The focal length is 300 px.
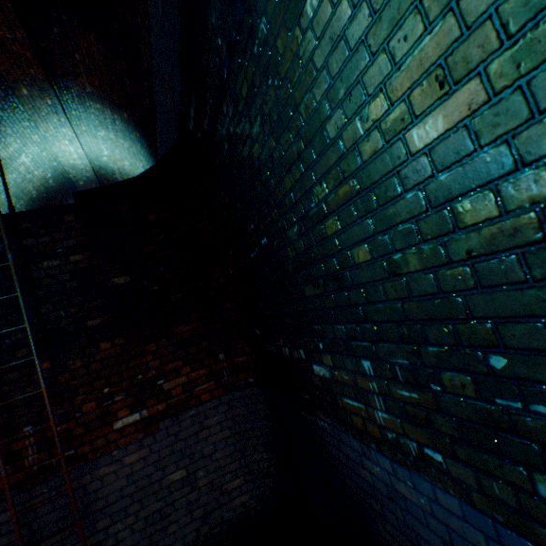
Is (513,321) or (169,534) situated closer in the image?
(513,321)

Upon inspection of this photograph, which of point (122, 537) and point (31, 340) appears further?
point (122, 537)

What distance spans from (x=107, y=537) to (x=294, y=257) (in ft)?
11.3

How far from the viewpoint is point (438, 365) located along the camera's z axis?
1.14m

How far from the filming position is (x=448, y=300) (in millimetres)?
1019

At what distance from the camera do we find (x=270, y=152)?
1920mm

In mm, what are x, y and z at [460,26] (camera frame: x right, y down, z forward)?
(481, -632, 752)

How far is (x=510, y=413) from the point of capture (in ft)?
3.05

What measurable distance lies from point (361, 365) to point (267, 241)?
118 centimetres

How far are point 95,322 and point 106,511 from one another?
1.90 meters

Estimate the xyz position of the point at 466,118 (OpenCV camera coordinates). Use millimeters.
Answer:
(526, -418, 801)

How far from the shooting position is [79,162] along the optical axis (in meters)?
10.6

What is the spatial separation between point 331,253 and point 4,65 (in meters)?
8.96

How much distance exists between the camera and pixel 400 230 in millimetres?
1121

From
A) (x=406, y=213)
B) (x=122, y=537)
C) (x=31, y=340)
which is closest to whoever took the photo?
(x=406, y=213)

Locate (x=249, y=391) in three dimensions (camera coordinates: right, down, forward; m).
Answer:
(-0.27, 1.38, 3.59)

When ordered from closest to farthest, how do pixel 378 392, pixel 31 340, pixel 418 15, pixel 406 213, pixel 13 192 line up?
pixel 418 15
pixel 406 213
pixel 378 392
pixel 31 340
pixel 13 192

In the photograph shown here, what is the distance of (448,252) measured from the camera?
3.17 ft

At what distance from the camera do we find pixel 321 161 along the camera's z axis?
145 centimetres

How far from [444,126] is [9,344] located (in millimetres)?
4033

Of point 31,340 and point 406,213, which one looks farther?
point 31,340

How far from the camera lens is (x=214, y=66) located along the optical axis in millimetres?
2409

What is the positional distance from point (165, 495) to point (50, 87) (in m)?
9.07
